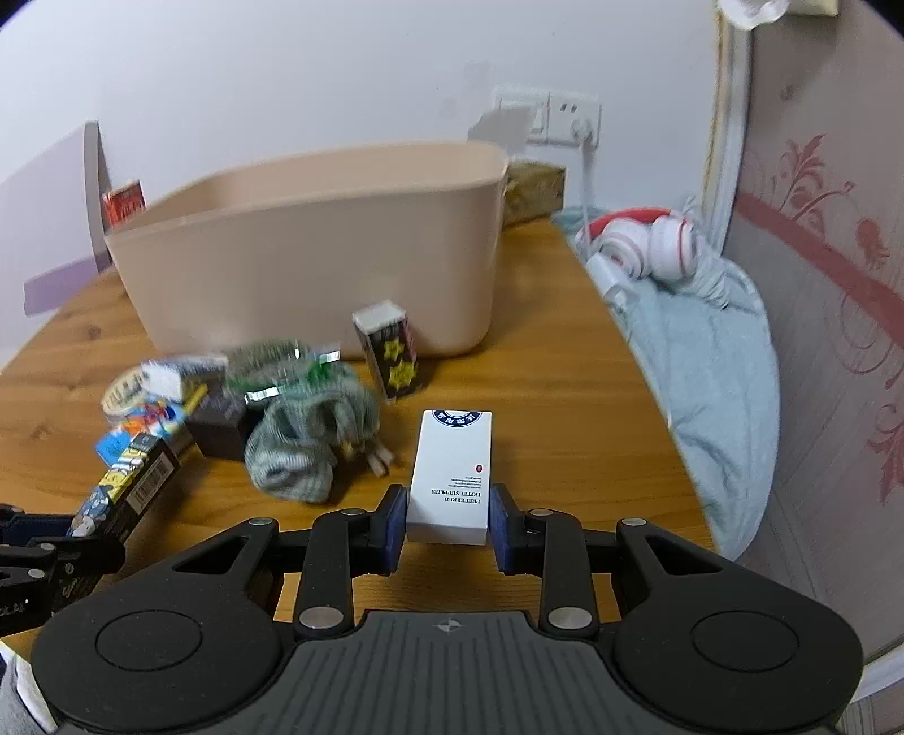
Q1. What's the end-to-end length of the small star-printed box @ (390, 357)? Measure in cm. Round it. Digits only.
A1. 6

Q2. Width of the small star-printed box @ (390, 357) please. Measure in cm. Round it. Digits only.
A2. 3

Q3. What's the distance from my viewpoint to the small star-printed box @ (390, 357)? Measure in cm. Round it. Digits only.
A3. 24

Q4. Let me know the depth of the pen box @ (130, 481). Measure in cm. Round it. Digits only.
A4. 16

